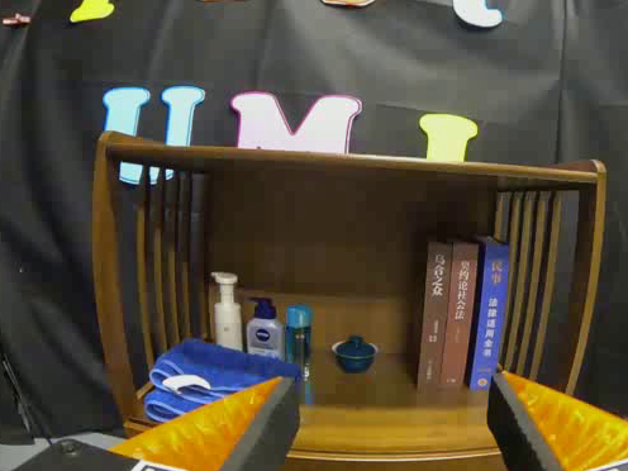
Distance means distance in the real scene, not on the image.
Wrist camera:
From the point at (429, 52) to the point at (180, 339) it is 102 centimetres.
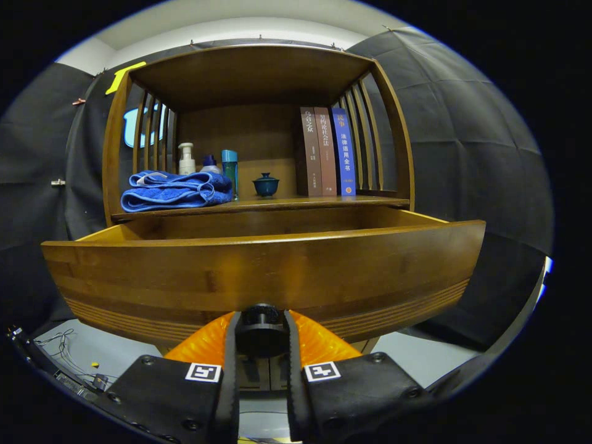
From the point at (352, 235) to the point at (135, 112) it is 129 centimetres.
